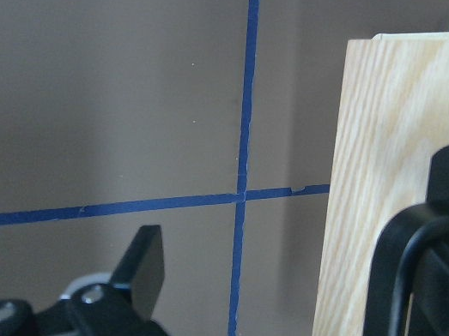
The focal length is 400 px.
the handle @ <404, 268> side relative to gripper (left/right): right
